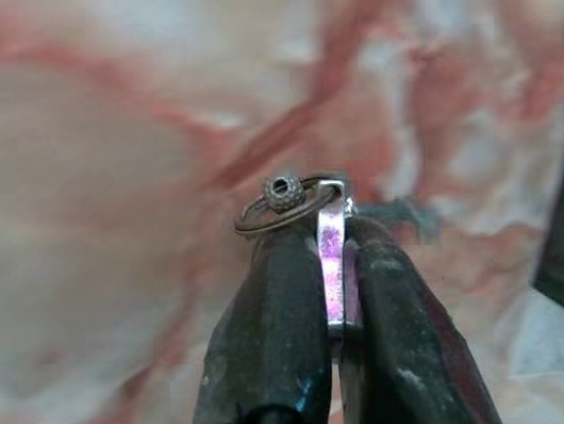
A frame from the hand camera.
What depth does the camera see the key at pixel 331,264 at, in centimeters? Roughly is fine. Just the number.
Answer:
8
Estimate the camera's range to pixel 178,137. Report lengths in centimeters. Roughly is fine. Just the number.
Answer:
12
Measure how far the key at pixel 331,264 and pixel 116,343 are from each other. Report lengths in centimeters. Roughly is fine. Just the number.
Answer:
10
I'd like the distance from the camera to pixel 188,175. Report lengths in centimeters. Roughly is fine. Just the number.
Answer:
13
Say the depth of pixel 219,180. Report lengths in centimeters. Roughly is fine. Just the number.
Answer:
14
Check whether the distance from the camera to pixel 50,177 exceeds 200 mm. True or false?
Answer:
False
